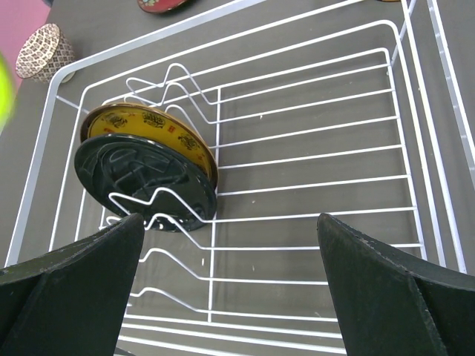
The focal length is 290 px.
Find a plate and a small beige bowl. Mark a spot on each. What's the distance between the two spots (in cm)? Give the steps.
Plate: at (132, 119), depth ≈ 28.1 cm
Small beige bowl: at (47, 51), depth ≈ 49.7 cm
Offset in the image plane ≈ 28.0 cm
Depth offset = 49.7 − 28.1 = 21.6 cm
Distance = √(offset in the image plane² + depth offset²) = √(28.0² + 21.6²) = 35.4 cm
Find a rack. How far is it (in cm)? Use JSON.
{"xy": [218, 110], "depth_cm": 37.9}
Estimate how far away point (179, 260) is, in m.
0.335
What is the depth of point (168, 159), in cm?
25.9
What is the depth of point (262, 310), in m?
0.289
